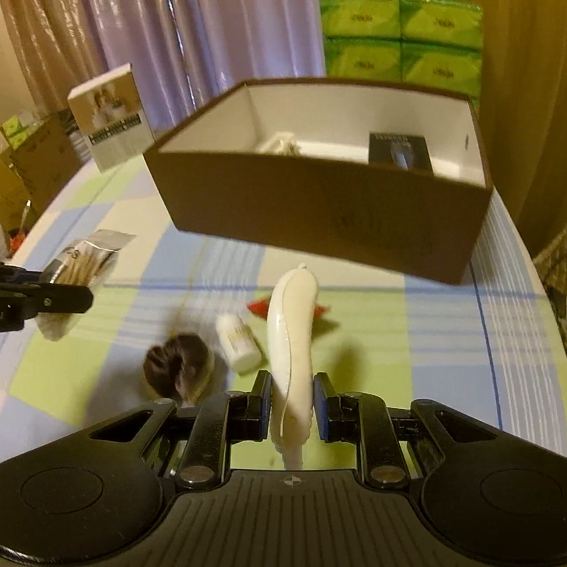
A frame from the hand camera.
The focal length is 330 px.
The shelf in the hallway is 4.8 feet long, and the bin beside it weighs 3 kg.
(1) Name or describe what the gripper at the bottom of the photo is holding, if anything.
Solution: a long, smooth white object
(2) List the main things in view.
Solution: black grippers, a long white object, a small white bottle, a dark brown bundle, a bag of thin sticks, an open brown box, a patterned tablecloth, green packages, curtains
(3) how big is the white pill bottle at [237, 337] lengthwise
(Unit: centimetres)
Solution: 5.5 cm
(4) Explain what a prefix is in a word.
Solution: A prefix is a group of letters added to the start of a word to change its meaning, like "un" in "unhappy".
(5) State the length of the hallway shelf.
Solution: 4.8 feet
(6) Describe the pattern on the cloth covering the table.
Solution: It has a plaid pattern of blue, yellow-green and whitish blocks with thin lines.
